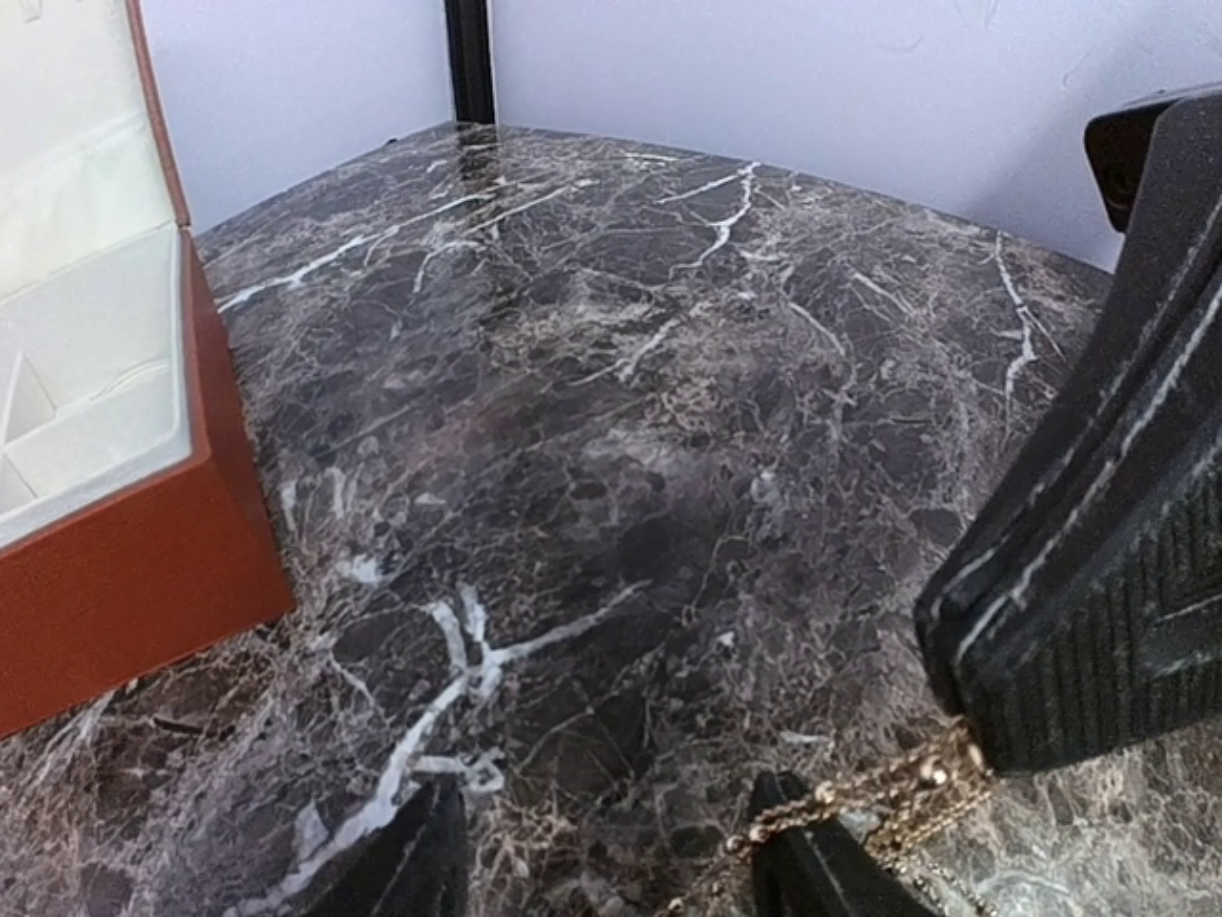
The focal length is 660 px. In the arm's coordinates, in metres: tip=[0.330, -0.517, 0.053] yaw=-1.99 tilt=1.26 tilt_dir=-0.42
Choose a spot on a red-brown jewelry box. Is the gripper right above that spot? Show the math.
Red-brown jewelry box: pixel (138, 545)
Spot straight below the gripper: (612, 861)
Offset right in the picture ≈ -0.107 m
Offset up in the picture ≈ 0.048 m
Picture right, in the arm's axes = (cos(yaw), sin(yaw)) = (cos(-1.99), sin(-1.99)) = (-0.407, -0.913)
Picture up, in the arm's axes = (-sin(yaw), cos(yaw)) = (0.913, -0.407)
Move = offset right × picture right + offset up × picture up = -0.107 × (-0.407, -0.913) + 0.048 × (0.913, -0.407) = (0.087, 0.078) m
Goal = tip + move = (0.330, -0.517) + (0.087, 0.078) = (0.417, -0.439) m
Distance to move = √(0.087² + 0.078²) = 0.117 m
Lined up (within 0.02 m)? 0.117 ≥ 0.02, so no
